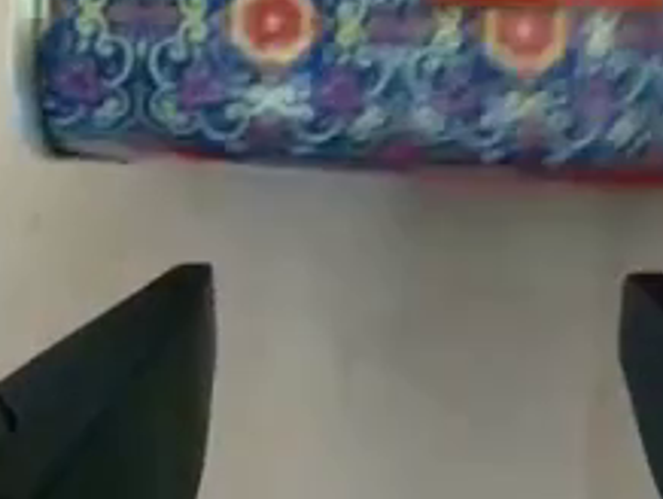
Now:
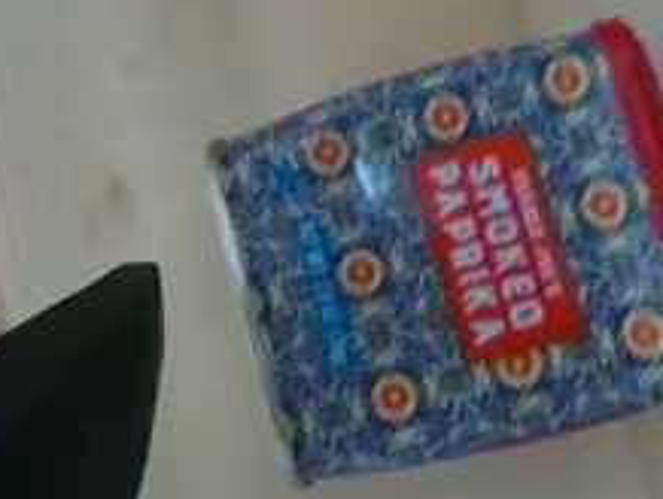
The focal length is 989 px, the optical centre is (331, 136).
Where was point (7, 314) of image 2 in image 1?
out of view
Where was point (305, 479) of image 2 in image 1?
[53, 135]
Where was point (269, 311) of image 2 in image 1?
out of view
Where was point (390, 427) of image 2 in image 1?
[249, 72]
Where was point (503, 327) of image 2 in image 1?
out of view
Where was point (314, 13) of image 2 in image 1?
out of view
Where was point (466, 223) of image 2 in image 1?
out of view
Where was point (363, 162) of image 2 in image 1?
out of view
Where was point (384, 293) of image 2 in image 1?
out of view
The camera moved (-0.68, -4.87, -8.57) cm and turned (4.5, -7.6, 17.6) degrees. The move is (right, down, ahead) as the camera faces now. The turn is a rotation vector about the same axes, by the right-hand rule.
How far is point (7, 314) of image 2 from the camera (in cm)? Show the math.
Match in image 1: out of view, so can't triangulate
Estimated depth ≈ 23.3 cm
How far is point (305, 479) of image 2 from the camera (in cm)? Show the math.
Match in image 1: (53, 135)
Lens distortion: small
With the camera's turn undone = (53, 135) rotated by (-4.5, 7.6, -17.6) degrees = (211, 273)
Parallax in y = 273 − 479 = -206 px
Pixels from centre = 273 − 136 = 137 px
Depth = (focal length × move down − pixels from centre × move ahead) ÷ parallax = (989 × (-4.87) − 137 × (-8.57)) ÷ (-206) = (-4816.43 − (-1174.09)) ÷ (-206) = -3642.34 ÷ (-206) = 17.7 cm
